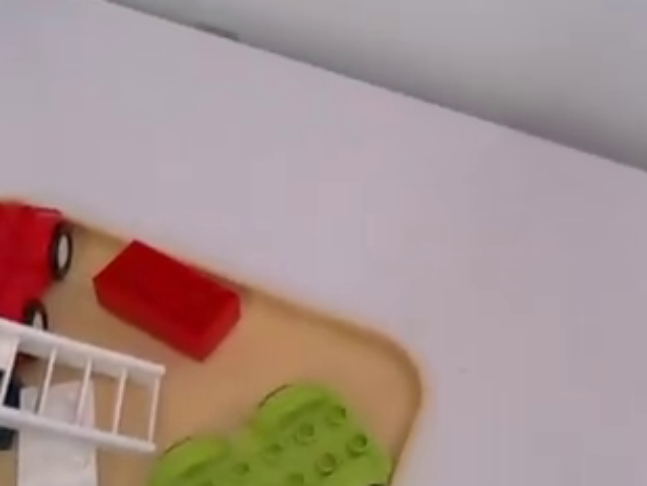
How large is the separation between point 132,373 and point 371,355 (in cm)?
11.3

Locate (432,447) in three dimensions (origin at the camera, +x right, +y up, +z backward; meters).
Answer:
(0.050, -0.094, -0.374)

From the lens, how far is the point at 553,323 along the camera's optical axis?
0.424 metres

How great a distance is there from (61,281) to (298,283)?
121mm

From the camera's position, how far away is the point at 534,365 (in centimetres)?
40.6

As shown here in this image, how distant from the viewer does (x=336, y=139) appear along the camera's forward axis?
50.7cm

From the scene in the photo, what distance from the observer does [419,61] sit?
0.545m

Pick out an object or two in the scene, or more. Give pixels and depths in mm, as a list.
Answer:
- white ladder (128, 407): 370 mm

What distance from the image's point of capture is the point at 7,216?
16.05 inches

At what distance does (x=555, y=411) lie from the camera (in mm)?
389

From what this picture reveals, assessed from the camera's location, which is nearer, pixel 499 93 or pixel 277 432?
pixel 277 432

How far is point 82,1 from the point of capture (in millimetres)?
587

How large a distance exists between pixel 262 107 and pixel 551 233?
0.643 ft

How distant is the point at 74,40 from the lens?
556 mm

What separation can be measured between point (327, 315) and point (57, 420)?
13.3cm

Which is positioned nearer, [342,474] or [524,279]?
[342,474]

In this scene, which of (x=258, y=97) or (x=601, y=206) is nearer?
(x=601, y=206)

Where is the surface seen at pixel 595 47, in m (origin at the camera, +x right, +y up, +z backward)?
(0.163, 0.117, -0.486)
